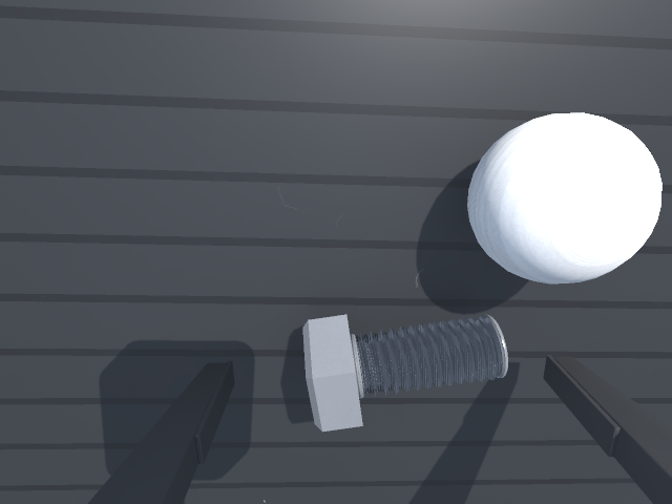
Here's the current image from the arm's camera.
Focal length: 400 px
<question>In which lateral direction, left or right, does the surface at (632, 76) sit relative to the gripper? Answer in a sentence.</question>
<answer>For alignment with the surface at (632, 76), the direction of travel is right.</answer>
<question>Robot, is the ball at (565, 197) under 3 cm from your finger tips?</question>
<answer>no</answer>
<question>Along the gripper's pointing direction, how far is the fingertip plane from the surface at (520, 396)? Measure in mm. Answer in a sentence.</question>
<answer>Measured along the approach axis, the fingertips are short of the surface at (520, 396) by 18 mm.</answer>
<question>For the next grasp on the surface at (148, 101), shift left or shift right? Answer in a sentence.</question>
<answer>The lateral correction needed for the surface at (148, 101) is to the left.</answer>
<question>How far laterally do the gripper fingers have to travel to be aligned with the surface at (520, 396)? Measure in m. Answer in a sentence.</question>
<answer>Taken left-right from the claw, the surface at (520, 396) is located 0.052 m to the right.</answer>
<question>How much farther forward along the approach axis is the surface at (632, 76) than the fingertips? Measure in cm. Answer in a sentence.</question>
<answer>For the fingertips to be even with the surface at (632, 76), the arm must advance 1.5 cm.</answer>
